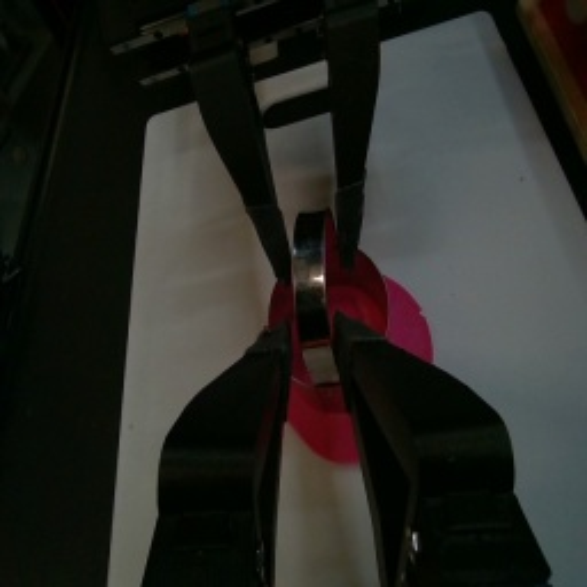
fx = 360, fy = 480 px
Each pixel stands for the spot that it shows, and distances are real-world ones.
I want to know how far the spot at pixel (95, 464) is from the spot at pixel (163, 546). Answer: Roughly 179 millimetres.
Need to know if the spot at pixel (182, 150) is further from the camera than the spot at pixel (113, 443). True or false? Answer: True.
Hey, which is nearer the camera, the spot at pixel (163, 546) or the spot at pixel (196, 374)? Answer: Closer: the spot at pixel (163, 546)
